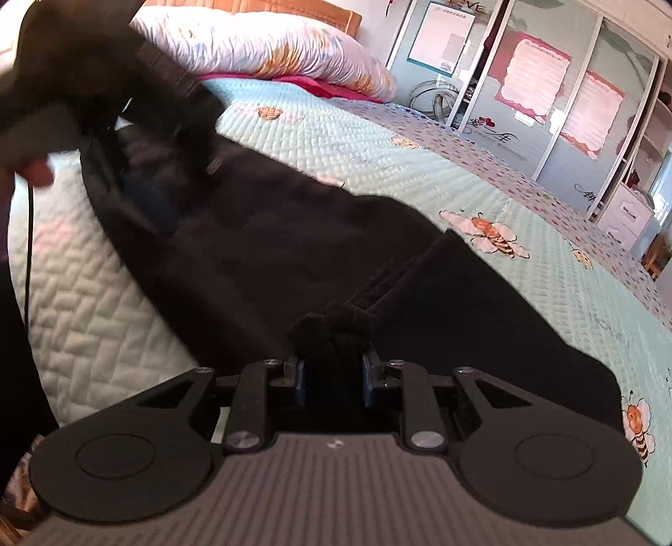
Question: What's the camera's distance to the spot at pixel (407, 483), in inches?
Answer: about 1.8 in

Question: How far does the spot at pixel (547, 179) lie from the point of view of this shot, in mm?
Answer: about 2505 mm

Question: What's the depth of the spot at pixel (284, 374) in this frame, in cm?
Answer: about 9.6 cm

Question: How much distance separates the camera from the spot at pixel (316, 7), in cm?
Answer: about 138.5 cm

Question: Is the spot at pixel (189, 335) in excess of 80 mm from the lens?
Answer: yes

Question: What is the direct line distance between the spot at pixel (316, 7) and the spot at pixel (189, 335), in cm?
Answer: about 208.3 cm

